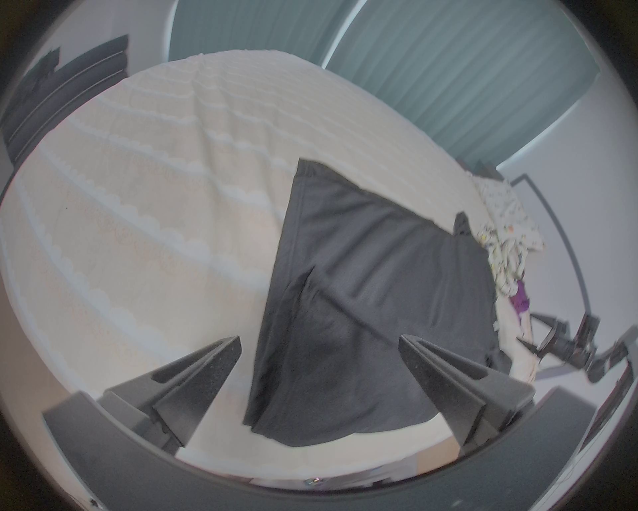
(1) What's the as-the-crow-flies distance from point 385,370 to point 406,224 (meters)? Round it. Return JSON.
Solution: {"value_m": 0.21}
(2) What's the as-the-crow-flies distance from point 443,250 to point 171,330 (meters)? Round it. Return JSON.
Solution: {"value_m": 0.39}
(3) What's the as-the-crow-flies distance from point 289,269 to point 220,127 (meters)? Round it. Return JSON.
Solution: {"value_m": 0.23}
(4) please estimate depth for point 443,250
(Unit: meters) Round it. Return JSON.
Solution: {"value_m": 0.28}
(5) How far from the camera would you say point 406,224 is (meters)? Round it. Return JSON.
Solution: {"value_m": 0.25}
